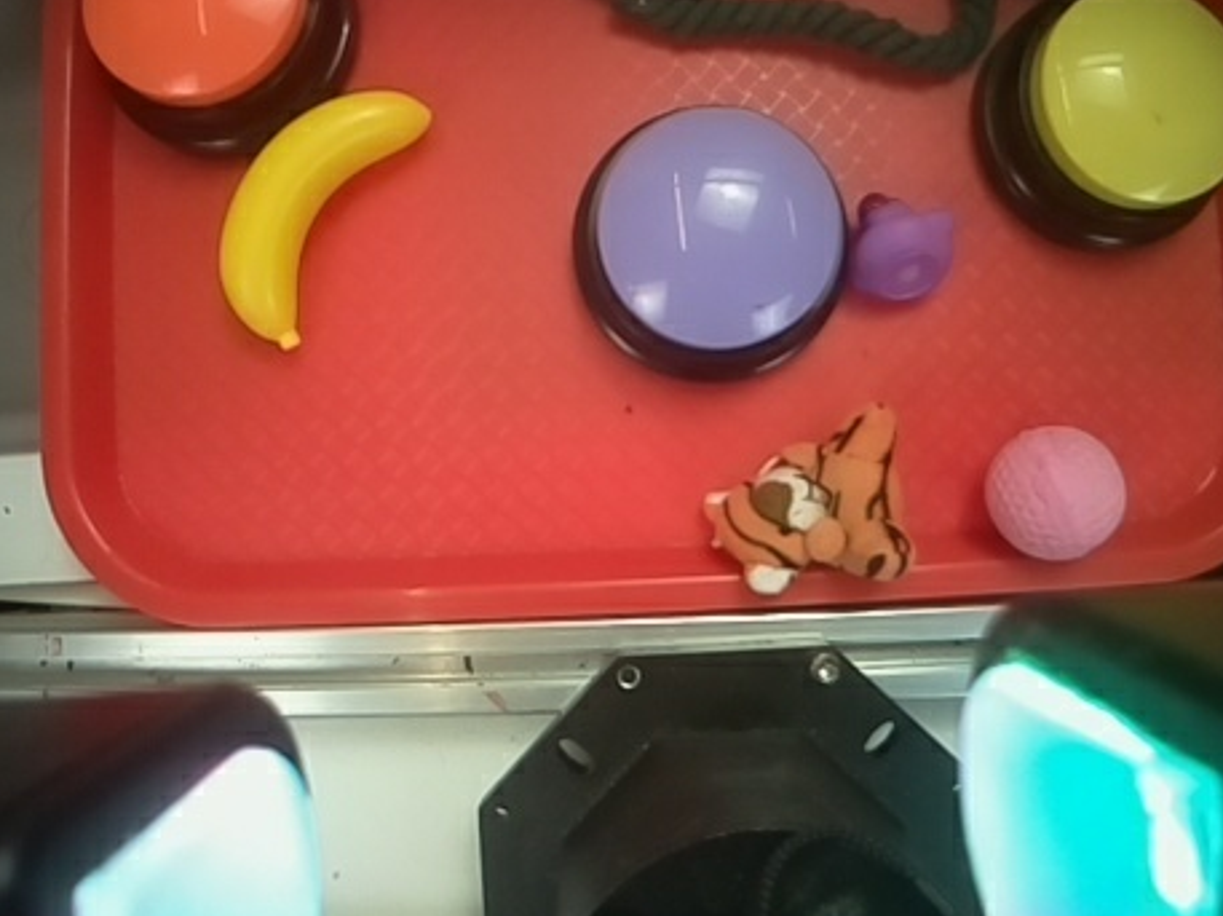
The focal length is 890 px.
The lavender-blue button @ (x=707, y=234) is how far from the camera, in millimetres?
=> 282 millimetres.
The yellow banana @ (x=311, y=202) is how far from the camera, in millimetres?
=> 305 millimetres.
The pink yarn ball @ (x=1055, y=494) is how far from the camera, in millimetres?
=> 284 millimetres.
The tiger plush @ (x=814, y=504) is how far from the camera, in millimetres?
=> 288 millimetres.
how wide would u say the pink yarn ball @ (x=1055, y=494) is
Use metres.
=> 0.046 metres.
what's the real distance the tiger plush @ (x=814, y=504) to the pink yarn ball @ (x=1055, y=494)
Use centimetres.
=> 7.8 centimetres.
